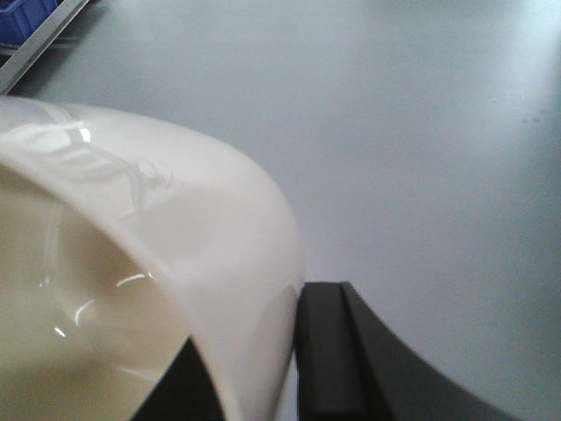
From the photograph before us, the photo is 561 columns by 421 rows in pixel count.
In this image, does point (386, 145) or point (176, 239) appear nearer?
point (176, 239)

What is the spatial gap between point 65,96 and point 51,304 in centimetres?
214.2

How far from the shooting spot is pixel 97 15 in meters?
2.515

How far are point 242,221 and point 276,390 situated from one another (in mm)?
38

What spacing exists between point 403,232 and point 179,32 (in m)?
1.600

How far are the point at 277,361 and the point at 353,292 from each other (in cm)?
2.8

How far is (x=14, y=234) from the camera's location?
151 mm

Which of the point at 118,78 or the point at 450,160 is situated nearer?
the point at 450,160

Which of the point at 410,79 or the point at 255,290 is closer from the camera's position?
the point at 255,290

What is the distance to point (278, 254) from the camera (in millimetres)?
110

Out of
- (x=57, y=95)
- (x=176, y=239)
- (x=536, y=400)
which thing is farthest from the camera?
(x=57, y=95)

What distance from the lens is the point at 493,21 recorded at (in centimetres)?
183.2

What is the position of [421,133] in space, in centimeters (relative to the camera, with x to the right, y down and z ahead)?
(48.7, -21.6, 150.8)

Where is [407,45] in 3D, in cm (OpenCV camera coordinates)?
(53.4, -63.4, 183.8)

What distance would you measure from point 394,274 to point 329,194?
34.4 centimetres

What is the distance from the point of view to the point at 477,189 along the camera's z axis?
1.325 m

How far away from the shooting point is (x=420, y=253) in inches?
48.21

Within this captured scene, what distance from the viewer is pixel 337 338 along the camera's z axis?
0.317ft

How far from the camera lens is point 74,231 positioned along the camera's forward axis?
15.8 centimetres

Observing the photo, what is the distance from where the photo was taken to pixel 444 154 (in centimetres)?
143.1

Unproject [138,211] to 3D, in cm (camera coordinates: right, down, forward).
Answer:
(-2.7, 0.3, 8.4)

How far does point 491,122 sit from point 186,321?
160.6cm

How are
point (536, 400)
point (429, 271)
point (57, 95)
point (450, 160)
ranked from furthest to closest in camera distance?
point (57, 95) → point (450, 160) → point (429, 271) → point (536, 400)
